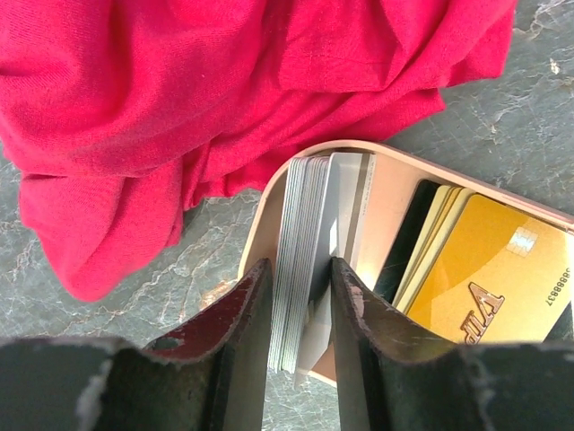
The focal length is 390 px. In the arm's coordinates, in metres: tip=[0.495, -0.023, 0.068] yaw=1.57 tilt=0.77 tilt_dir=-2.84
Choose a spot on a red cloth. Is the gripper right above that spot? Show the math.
Red cloth: at (155, 99)
Where the gripper would land: (300, 265)
Error right in the picture ≈ -0.036 m
Error up in the picture ≈ 0.059 m
Picture right, in the arm's axes = (cos(yaw), sin(yaw)) = (cos(1.57), sin(1.57)) = (0.001, 1.000)
Picture up, in the arm's axes = (-sin(yaw), cos(yaw)) = (-1.000, 0.001)
Move = error right × picture right + error up × picture up = -0.036 × (0.001, 1.000) + 0.059 × (-1.000, 0.001) = (-0.059, -0.036) m
Target = tip + move = (0.495, -0.023) + (-0.059, -0.036) = (0.436, -0.059) m
Distance to move = √((-0.059)² + (-0.036)²) = 0.069 m
Lined up (within 0.02 m)? 0.069 ≥ 0.02, so no
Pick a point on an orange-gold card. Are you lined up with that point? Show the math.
Orange-gold card: at (512, 265)
Where the gripper would land: (300, 265)
Error right in the picture ≈ 0.081 m
Error up in the picture ≈ -0.004 m
Picture right, in the arm's axes = (cos(yaw), sin(yaw)) = (cos(1.57), sin(1.57)) = (0.001, 1.000)
Picture up, in the arm's axes = (-sin(yaw), cos(yaw)) = (-1.000, 0.001)
Move = error right × picture right + error up × picture up = 0.081 × (0.001, 1.000) + (-0.004) × (-1.000, 0.001) = (0.004, 0.081) m
Target = tip + move = (0.495, -0.023) + (0.004, 0.081) = (0.499, 0.058) m
Distance to move = √(0.004² + 0.081²) = 0.081 m
Lined up (within 0.02 m)? 0.081 ≥ 0.02, so no
